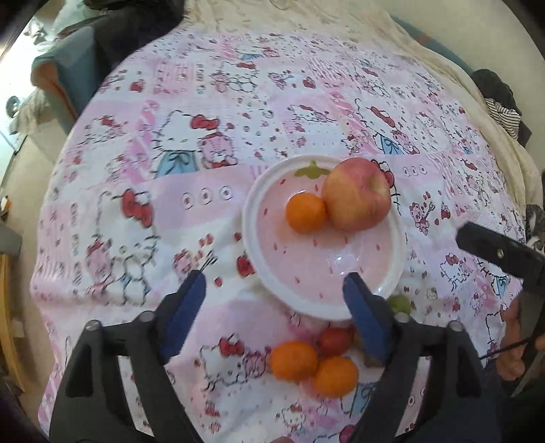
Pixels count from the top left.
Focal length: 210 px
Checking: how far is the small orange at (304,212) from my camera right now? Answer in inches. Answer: ~8.2 in.
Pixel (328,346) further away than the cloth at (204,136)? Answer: No.
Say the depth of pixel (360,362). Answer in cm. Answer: ~16.8 cm.
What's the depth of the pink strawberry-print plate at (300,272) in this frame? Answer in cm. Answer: ~21.7 cm.
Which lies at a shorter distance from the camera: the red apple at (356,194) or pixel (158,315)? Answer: Pixel (158,315).
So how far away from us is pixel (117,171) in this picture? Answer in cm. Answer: ~19.5 cm.
